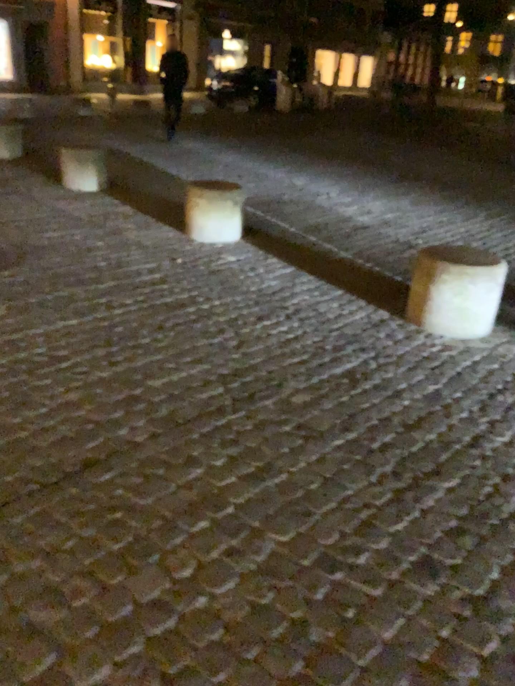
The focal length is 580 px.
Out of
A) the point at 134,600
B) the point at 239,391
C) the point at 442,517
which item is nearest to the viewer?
the point at 134,600

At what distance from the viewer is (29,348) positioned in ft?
9.24

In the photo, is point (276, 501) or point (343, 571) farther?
point (276, 501)

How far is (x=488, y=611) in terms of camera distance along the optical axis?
159 centimetres

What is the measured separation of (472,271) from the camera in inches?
129

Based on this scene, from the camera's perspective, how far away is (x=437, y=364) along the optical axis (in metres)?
3.03

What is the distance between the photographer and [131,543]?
5.64 ft

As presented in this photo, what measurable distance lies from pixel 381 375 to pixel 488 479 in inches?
32.4

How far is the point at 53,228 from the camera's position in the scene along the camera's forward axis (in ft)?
16.0

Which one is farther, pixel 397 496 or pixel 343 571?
pixel 397 496

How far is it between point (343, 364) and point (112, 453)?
129 cm

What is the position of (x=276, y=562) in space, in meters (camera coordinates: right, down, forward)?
(0.06, 0.67, 1.70)

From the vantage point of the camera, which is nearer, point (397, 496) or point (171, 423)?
point (397, 496)

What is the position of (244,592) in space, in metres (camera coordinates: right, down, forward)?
(-0.03, 0.71, 1.59)

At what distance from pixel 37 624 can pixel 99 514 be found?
39 cm

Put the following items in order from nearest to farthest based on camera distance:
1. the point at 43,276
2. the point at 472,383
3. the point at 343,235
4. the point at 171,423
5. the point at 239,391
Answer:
1. the point at 171,423
2. the point at 239,391
3. the point at 472,383
4. the point at 43,276
5. the point at 343,235

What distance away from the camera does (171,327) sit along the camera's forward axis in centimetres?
319

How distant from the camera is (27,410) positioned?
233cm

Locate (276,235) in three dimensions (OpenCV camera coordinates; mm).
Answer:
(169, -852, 4926)

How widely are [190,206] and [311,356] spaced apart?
235 centimetres

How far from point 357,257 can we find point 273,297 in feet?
3.84

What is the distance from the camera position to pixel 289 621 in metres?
1.51

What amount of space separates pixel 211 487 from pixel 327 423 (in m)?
0.64
